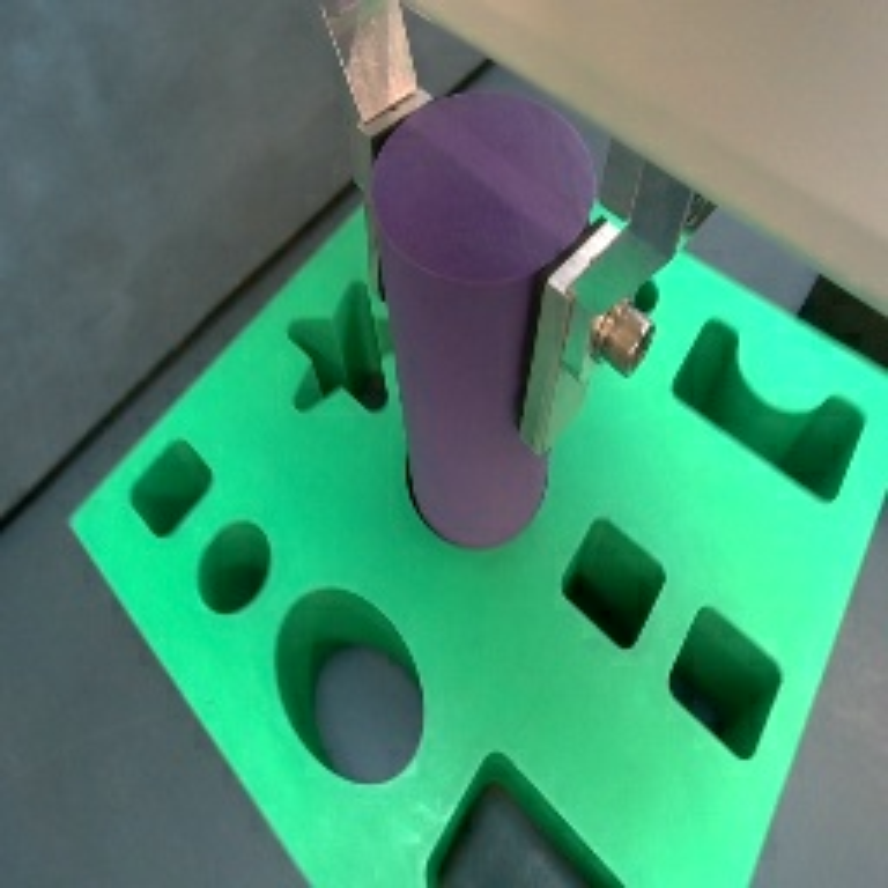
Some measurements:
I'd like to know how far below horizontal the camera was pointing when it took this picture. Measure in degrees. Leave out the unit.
58
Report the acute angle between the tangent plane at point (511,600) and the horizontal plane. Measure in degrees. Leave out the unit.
1
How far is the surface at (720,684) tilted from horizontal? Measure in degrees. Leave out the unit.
86
